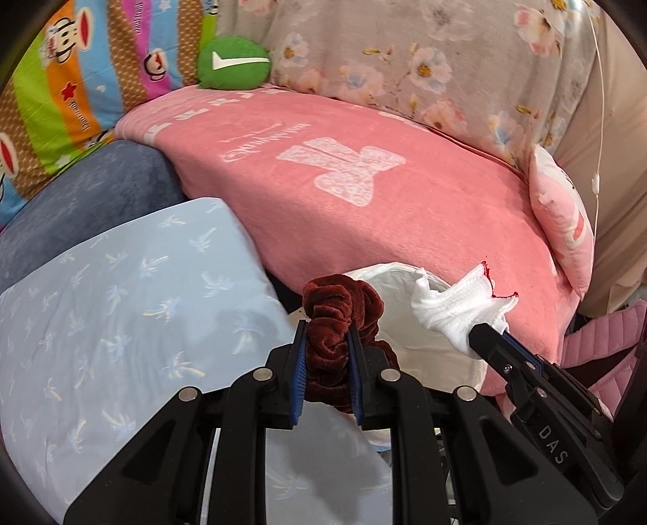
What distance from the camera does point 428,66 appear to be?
23.69 inches

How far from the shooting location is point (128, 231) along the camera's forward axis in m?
0.341

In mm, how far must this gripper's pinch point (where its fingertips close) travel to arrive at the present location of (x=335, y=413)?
162

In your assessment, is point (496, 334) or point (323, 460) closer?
point (496, 334)

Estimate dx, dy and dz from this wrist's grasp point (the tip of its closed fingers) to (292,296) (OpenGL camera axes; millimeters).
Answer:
(-83, -40, -433)

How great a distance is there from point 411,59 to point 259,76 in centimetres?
67.8

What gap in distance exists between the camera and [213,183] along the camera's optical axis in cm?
49.3

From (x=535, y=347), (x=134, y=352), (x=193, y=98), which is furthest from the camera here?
(x=193, y=98)

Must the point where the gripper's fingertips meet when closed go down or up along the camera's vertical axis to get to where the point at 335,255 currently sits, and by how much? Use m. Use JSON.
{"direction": "up", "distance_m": 0.050}

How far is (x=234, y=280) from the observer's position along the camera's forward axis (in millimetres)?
324

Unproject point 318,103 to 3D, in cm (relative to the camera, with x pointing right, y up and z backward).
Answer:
(-3.9, 58.4, -77.0)

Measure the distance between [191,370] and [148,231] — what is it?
10.52 inches

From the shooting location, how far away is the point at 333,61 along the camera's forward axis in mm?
750

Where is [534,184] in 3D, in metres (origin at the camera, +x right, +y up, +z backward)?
(0.558, 0.216, -0.477)

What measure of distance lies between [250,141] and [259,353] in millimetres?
461

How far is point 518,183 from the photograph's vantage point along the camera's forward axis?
2.104 feet

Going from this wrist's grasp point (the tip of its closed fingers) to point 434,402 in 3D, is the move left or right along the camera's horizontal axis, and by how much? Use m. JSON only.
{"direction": "right", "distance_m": 0.036}

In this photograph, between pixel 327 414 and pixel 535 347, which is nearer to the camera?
pixel 327 414

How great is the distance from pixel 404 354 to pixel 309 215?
318mm

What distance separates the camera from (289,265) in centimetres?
50.4

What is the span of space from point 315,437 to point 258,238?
40.8cm

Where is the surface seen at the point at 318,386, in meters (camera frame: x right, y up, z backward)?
(-0.005, -0.056, -0.104)

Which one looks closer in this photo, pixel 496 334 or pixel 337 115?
pixel 496 334

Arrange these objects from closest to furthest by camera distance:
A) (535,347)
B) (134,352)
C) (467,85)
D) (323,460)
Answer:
(323,460) < (134,352) < (535,347) < (467,85)

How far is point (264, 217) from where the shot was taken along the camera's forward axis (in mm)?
467

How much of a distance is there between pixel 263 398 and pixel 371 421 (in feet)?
0.115

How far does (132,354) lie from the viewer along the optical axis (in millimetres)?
223
